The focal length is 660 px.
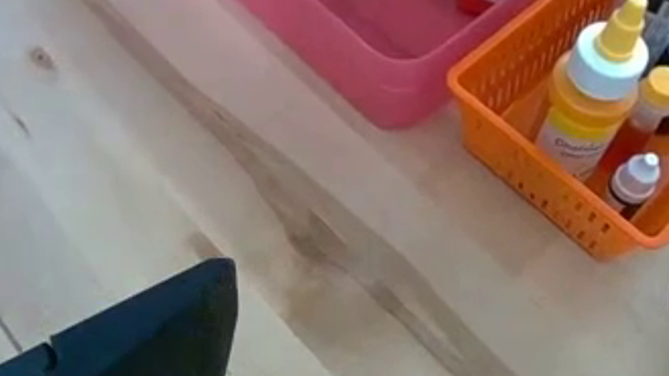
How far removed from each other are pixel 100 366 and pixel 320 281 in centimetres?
22.9

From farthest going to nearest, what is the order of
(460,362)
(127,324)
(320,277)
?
(320,277)
(460,362)
(127,324)

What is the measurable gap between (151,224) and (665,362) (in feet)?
0.78

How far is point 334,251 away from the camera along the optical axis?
0.31 metres

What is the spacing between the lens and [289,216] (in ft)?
1.03

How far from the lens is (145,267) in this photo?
30.4 cm

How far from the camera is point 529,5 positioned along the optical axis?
0.994 feet

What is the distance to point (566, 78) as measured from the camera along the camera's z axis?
24.7 centimetres

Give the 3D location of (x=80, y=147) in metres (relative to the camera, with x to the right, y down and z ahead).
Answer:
(-0.122, -0.020, 0.335)

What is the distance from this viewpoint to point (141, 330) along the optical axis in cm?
8.1

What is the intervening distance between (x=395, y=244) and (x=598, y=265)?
9.6 cm

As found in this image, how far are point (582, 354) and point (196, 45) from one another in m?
0.25

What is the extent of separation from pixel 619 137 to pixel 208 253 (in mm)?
199

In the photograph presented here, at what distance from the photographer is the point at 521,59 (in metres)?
0.31

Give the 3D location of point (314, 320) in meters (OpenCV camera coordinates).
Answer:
(-0.008, 0.057, 0.291)

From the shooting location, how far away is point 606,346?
280mm

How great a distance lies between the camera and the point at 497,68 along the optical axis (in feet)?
1.00

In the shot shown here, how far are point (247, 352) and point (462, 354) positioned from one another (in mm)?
91

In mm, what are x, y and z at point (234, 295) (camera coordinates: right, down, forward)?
(-16, 18, 111)

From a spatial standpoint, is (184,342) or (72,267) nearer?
(184,342)

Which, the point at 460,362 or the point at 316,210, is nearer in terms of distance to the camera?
the point at 460,362

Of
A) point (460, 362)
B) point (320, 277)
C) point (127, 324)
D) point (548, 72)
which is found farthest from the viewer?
point (548, 72)
